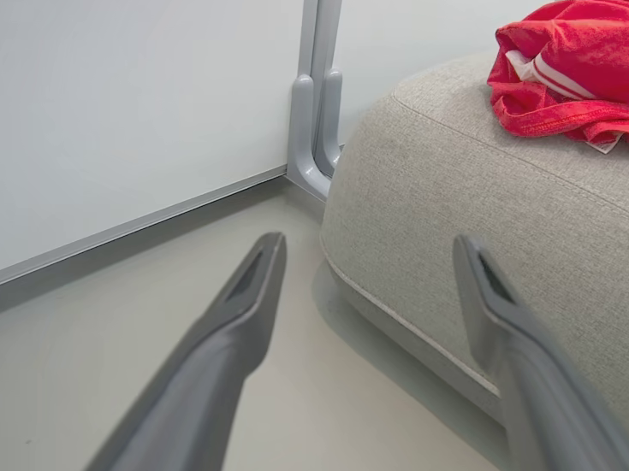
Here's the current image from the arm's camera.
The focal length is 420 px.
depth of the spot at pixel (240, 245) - 69.7 cm
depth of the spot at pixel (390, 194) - 40.8 cm
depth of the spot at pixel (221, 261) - 66.5 cm
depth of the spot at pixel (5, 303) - 56.6 cm
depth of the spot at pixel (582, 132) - 32.9 cm
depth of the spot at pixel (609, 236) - 29.5 cm
